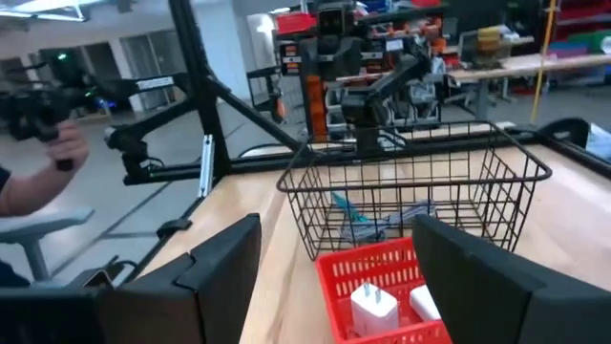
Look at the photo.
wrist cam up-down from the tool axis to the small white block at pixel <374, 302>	14.5 cm down.
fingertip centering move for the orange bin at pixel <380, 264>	7.1 cm to the right, 15.6 cm down.
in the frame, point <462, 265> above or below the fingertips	Below.
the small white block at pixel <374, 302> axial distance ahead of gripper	11.8 cm.
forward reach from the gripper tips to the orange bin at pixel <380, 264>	18.6 cm.
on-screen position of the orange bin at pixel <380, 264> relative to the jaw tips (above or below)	Below.
